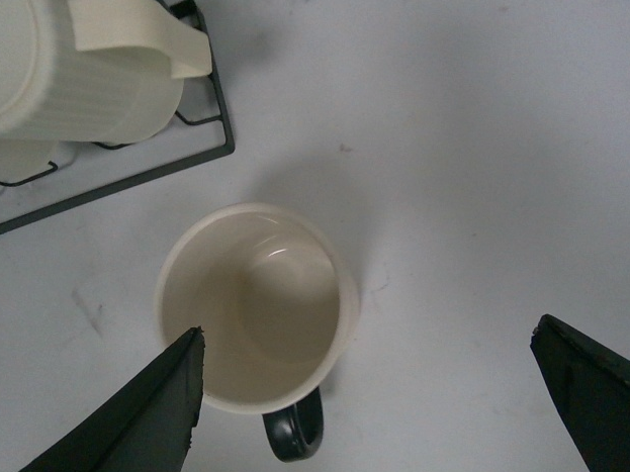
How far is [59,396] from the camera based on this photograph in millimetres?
281

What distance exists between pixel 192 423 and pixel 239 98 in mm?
250

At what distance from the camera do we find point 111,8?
0.470 feet

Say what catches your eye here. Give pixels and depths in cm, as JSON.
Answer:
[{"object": "cup", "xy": [256, 304], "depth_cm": 26.6}]

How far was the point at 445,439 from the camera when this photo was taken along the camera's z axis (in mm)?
232

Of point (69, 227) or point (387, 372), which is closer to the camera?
point (387, 372)

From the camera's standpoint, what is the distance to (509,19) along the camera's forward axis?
26.7 centimetres

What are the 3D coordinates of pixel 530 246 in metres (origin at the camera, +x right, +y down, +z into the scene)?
(0.130, 0.006, 0.241)

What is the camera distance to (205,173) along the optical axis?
28.9cm

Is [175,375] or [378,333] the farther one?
[378,333]

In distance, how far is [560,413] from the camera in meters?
0.09

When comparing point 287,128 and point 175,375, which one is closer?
point 175,375

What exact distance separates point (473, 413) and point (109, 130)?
9.86 inches

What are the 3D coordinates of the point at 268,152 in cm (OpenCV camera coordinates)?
(-3.2, -5.9, 28.3)

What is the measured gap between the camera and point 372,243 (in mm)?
259

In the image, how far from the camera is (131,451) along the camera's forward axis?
0.224 feet

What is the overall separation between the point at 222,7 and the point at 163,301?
0.789ft

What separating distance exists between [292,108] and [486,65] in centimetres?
13.3
